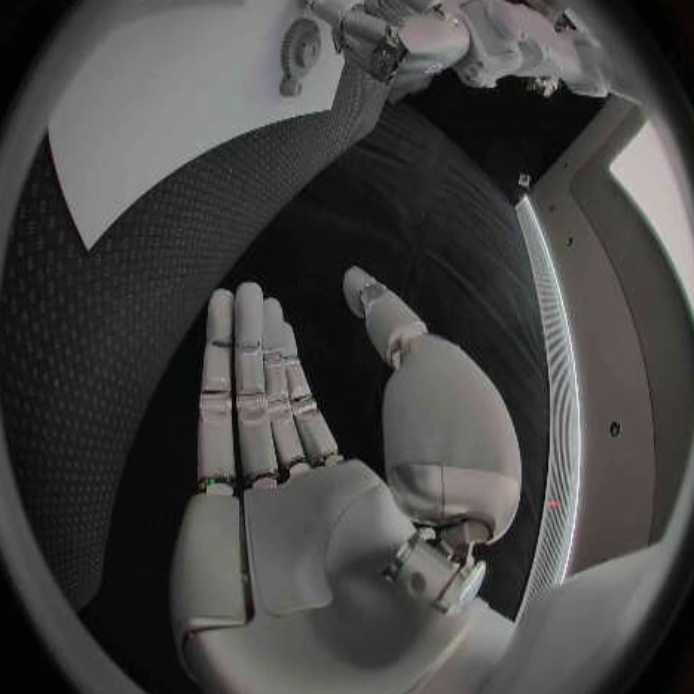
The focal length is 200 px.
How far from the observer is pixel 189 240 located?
158 millimetres

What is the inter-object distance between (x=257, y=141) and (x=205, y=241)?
11.2 centimetres

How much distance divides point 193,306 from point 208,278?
1.41 inches

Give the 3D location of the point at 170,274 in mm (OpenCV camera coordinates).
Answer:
(-180, -60, 151)

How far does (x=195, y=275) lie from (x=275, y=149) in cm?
16.9

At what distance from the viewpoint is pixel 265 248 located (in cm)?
30.1

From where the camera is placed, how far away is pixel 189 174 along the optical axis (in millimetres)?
117

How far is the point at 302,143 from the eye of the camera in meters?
0.26

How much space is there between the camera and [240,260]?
0.28 meters

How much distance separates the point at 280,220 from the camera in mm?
321

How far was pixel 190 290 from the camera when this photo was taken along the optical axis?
0.20 m

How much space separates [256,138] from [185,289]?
6.37 inches

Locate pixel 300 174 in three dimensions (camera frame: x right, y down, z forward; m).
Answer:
(-0.085, -0.257, 0.314)

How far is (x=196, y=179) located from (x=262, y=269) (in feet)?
0.54

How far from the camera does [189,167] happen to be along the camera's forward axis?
113 mm

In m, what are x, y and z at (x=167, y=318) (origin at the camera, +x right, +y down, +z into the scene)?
(-0.203, -0.026, 0.171)

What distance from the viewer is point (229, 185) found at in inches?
6.83

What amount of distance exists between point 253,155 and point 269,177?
57 millimetres
